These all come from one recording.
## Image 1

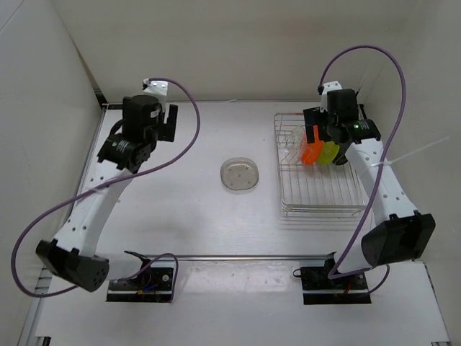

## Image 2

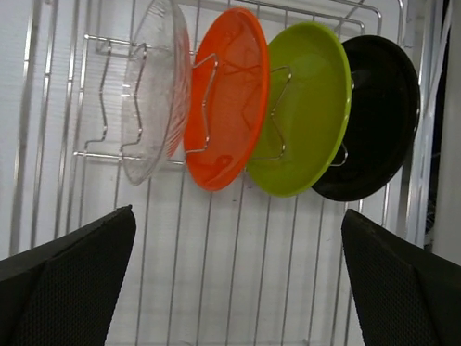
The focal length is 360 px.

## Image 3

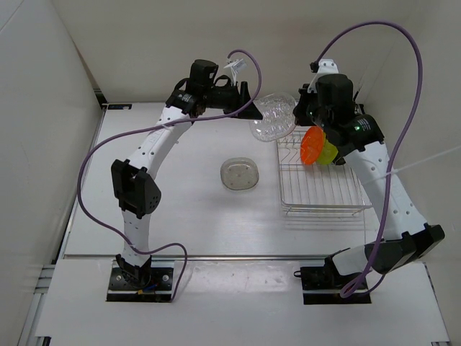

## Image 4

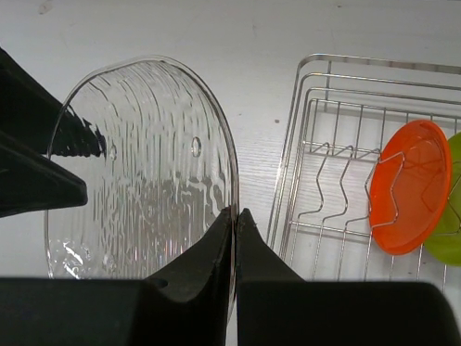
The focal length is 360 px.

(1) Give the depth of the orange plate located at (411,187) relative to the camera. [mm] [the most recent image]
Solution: 381 millimetres
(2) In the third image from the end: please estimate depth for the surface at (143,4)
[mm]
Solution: 371 millimetres
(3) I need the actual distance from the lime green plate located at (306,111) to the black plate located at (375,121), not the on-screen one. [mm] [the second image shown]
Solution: 58 millimetres
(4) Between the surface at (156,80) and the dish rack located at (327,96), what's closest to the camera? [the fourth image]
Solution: The surface at (156,80)
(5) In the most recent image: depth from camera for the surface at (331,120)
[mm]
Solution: 504 millimetres
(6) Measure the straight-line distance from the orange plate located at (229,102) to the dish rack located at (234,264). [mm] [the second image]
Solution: 184 millimetres
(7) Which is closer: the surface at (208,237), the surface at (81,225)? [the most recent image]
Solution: The surface at (208,237)
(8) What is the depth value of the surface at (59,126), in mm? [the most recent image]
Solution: 217 millimetres
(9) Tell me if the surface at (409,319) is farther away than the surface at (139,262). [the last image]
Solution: No
